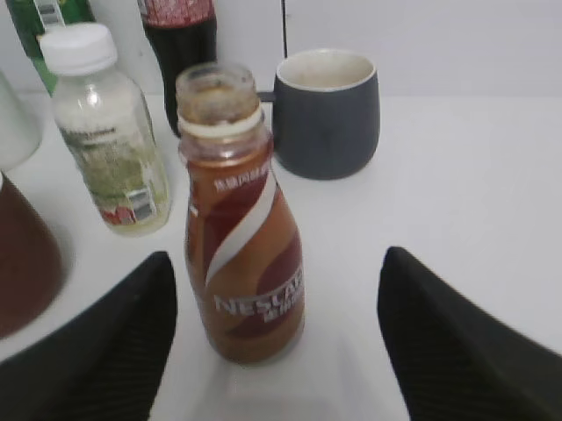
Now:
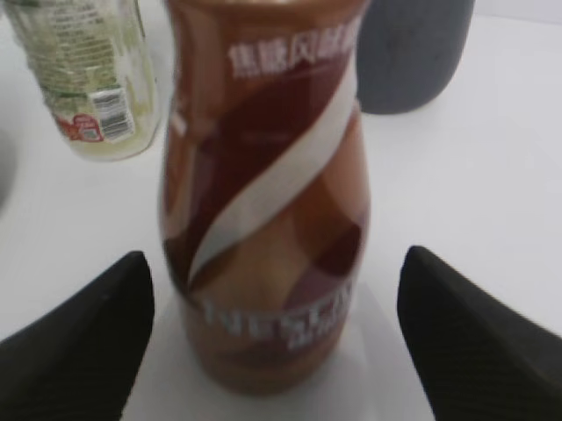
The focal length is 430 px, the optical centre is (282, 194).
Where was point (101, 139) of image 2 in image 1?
[134, 222]
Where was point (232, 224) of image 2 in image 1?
[224, 253]
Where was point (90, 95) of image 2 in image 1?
[127, 194]
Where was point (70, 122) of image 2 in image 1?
[113, 213]
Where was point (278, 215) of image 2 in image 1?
[245, 246]
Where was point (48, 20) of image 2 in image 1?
[101, 154]
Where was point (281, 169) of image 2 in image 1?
[242, 225]
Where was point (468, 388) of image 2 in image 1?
on the gripper
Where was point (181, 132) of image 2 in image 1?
[196, 215]
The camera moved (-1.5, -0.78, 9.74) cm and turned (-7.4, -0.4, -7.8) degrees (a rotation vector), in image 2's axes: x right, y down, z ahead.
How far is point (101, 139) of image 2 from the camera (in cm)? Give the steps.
Match in image 1: (134, 222)
Lens distortion: small
With the camera's turn undone = (134, 222) rotated by (7.4, 0.4, 7.8) degrees = (138, 146)
Disparity in x = 138 - 101 = 37 px
Pixels from centre = 138 - 282 = -144 px
Depth = (focal length · move right - pixels from centre · move ahead) / disparity = (430 · (-1.5) - (-144) · 9.74) / 37 = (-645 - (-1402.56)) / 37 = 757.56 / 37 = 20.5 cm
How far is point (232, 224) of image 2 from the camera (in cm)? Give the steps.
Match in image 1: (224, 253)
Lens distortion: small
With the camera's turn undone = (224, 253) rotated by (7.4, 0.4, 7.8) degrees = (224, 189)
Disparity in y = 189 - 224 = -35 px
Pixels from centre = 189 - 194 = -5 px
Depth = (focal length · move down - pixels from centre · move ahead) / disparity = (430 · (-0.78) - (-5) · 9.74) / (-35) = (-335.4 - (-48.7)) / (-35) = -286.7 / (-35) = 8.2 cm
